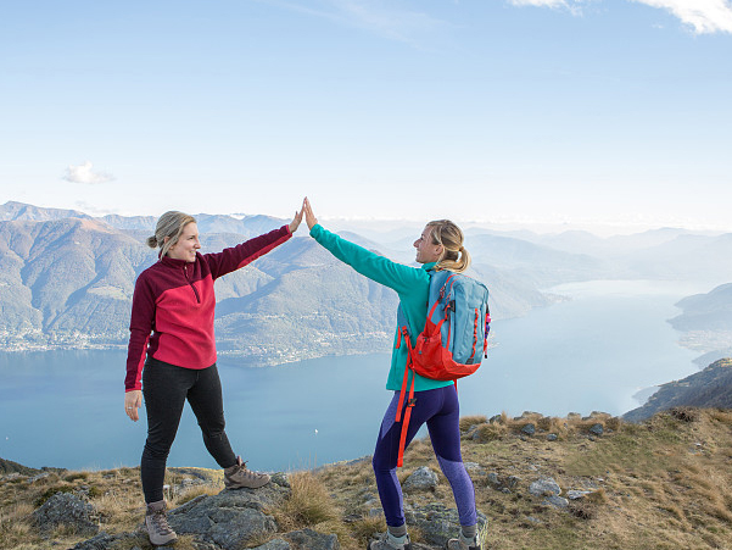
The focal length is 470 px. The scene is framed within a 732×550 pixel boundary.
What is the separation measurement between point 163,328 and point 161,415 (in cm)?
65

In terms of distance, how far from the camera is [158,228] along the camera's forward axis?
11.9 ft

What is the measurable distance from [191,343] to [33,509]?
4.97 meters

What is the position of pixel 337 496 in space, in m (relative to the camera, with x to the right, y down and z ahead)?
(-0.35, 2.81, 5.99)

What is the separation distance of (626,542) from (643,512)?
93cm

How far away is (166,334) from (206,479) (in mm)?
6313

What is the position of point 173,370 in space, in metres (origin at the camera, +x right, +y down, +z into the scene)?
(-1.44, 0.72, 3.58)

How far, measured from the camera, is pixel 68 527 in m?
5.42

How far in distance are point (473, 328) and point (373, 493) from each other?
3.40 metres

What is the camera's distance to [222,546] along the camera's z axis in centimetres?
384

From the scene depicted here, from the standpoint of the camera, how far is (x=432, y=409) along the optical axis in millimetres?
3360

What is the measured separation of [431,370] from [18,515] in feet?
19.0

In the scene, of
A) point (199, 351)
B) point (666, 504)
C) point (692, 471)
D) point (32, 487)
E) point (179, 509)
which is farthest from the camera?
point (32, 487)

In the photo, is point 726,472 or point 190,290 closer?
point 190,290

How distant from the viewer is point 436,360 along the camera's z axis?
321 centimetres

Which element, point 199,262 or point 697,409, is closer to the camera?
point 199,262

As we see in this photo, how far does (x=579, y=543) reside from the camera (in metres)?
4.60

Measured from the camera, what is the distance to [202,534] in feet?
12.9

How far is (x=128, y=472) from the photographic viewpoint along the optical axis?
9.17 meters

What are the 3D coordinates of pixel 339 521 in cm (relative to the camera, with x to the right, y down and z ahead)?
(-25, 231, 444)

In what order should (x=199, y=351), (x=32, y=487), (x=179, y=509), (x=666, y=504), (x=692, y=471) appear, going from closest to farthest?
(x=199, y=351) < (x=179, y=509) < (x=666, y=504) < (x=692, y=471) < (x=32, y=487)

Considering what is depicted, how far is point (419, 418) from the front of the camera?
3352 millimetres

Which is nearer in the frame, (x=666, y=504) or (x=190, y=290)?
(x=190, y=290)
